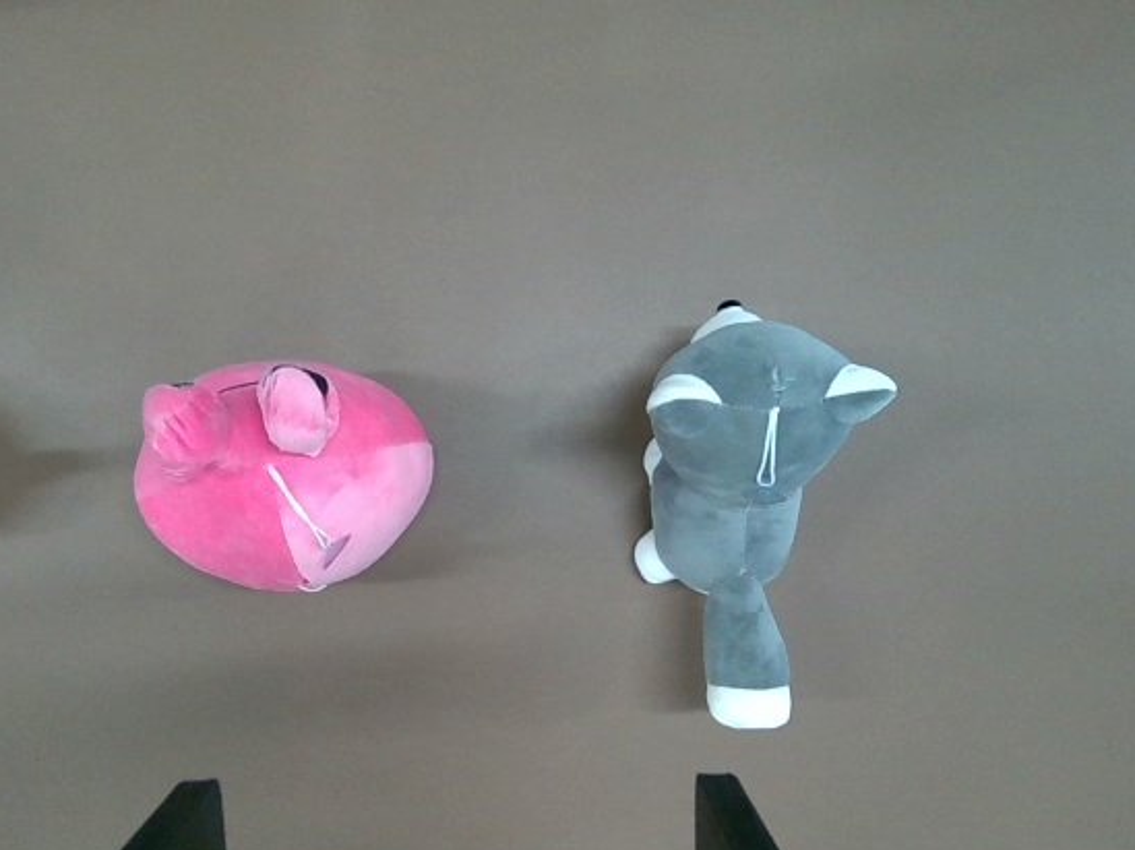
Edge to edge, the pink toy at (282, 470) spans 185 millimetres.
